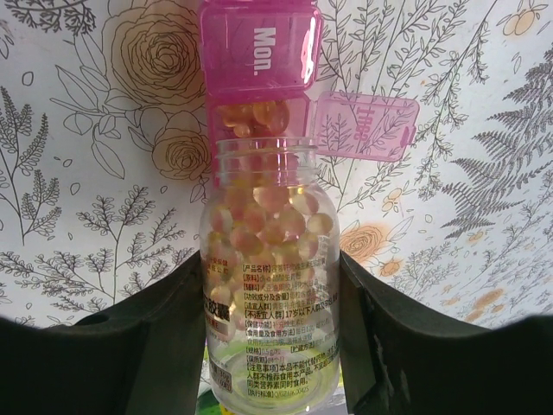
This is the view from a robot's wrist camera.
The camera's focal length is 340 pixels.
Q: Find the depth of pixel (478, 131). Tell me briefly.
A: Seen from the camera, pixel (478, 131) lies at a depth of 7.8 in.
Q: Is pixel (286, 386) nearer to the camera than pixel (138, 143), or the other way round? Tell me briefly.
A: Of pixel (138, 143) and pixel (286, 386), the shallower in depth is pixel (286, 386).
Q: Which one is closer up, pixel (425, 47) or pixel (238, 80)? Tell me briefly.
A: Between pixel (425, 47) and pixel (238, 80), the lens is nearest to pixel (238, 80).
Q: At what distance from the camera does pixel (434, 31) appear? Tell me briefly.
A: The distance between the lens and pixel (434, 31) is 5.8 in.
